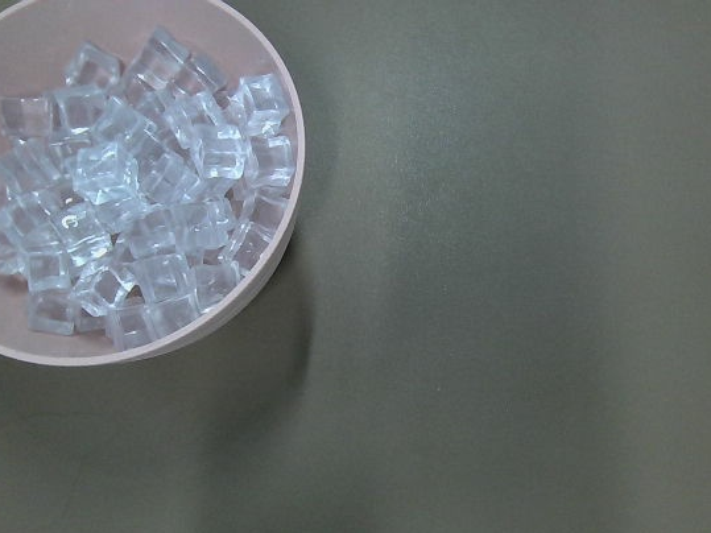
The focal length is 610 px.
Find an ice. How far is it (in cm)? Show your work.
Position in the image: (94, 66)
Edge pixels: (92, 84), (95, 44)
Size in the image = √((95 − 92)² + (84 − 44)²) = 40 px
True size ≈ 2.2 cm
Depth = focal length × true size / size in the image = 610 × 2.2 / 40 = 33.5 cm
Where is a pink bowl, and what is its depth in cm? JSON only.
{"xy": [17, 53], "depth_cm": 32.5}
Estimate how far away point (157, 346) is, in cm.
26.5
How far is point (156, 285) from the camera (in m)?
0.306
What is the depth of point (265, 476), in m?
0.345
